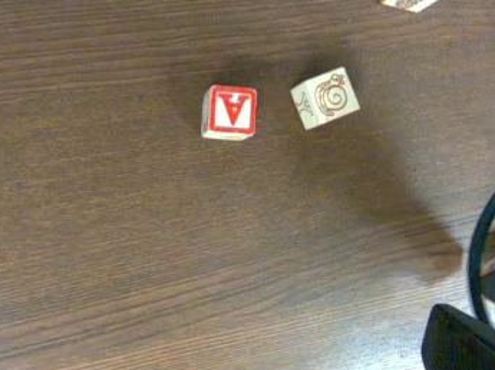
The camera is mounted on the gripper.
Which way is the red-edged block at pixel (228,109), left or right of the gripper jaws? right
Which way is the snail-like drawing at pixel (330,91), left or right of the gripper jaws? right
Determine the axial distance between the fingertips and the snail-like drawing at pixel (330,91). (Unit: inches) approx. 8.9 in
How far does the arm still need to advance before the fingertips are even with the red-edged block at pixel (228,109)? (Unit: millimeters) approx. 209 mm
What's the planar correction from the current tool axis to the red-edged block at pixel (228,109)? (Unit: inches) right 0.7 in, down 0.9 in
